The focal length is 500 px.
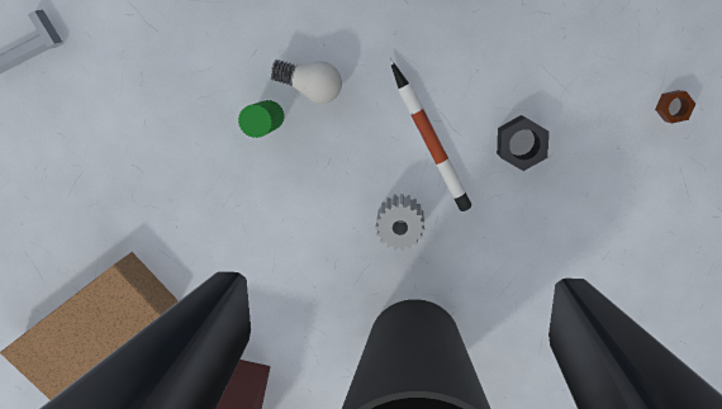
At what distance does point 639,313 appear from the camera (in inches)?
11.75

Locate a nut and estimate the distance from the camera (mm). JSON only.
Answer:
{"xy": [535, 151], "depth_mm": 267}

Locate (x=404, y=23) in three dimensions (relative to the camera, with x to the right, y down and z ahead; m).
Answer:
(0.025, -0.098, 0.263)

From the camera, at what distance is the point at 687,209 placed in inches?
10.89

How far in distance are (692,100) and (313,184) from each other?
216mm

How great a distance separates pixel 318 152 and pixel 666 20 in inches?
8.04

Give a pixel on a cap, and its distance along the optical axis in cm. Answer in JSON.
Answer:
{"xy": [261, 118], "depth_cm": 25.9}

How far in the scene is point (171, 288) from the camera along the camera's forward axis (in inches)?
12.73

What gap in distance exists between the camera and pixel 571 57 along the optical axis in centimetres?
25.9

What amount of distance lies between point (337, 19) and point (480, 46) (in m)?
0.079

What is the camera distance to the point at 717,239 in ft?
0.918

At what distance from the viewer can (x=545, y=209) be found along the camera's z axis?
0.285 metres

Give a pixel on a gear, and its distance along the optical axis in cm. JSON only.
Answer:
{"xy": [400, 231], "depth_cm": 28.2}

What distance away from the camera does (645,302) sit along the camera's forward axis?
0.296m

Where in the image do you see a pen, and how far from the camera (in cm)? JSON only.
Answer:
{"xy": [431, 139], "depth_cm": 27.2}

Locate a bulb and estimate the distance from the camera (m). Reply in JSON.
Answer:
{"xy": [309, 79], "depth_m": 0.256}

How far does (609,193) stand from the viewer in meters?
0.278

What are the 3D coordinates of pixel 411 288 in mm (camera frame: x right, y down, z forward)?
(32, 51, 308)
